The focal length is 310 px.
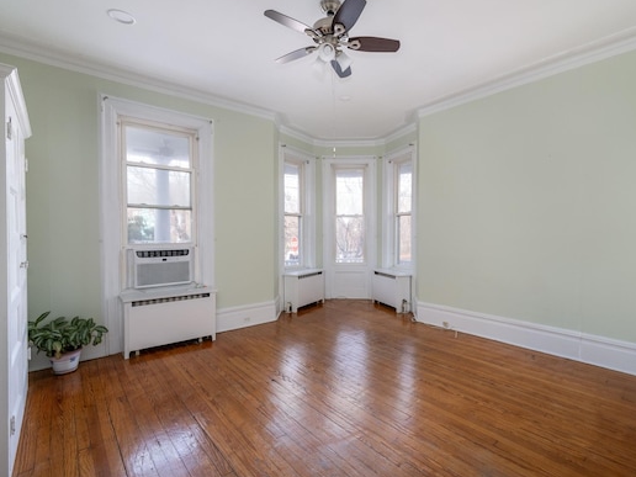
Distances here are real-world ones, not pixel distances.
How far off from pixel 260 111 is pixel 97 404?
367 centimetres

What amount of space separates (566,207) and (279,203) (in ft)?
12.2

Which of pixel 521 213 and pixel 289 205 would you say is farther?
pixel 289 205

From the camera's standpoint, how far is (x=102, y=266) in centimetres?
342

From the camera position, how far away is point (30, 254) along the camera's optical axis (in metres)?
3.06

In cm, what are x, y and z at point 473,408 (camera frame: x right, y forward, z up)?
(114, 214, -123)

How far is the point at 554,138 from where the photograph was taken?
2.97 meters

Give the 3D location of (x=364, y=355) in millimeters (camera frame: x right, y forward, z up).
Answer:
(495, 3172, -1212)

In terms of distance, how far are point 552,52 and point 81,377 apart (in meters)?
5.23

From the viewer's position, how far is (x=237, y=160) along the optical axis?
4249 mm

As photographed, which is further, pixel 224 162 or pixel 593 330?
pixel 224 162

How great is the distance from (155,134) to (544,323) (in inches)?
189

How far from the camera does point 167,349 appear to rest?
11.7 feet

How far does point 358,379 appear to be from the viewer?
2.67 m

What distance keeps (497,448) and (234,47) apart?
369 centimetres

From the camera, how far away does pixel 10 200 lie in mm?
1879

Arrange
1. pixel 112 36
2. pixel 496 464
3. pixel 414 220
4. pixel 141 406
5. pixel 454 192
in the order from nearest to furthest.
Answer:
pixel 496 464 < pixel 141 406 < pixel 112 36 < pixel 454 192 < pixel 414 220

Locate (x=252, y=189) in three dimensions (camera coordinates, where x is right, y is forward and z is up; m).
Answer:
(-0.88, 4.38, 0.68)

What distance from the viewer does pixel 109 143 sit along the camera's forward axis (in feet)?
11.2

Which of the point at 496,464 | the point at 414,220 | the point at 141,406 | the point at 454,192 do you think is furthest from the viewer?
the point at 414,220

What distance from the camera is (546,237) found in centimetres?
303

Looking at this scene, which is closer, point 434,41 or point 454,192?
point 434,41

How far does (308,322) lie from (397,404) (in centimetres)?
228
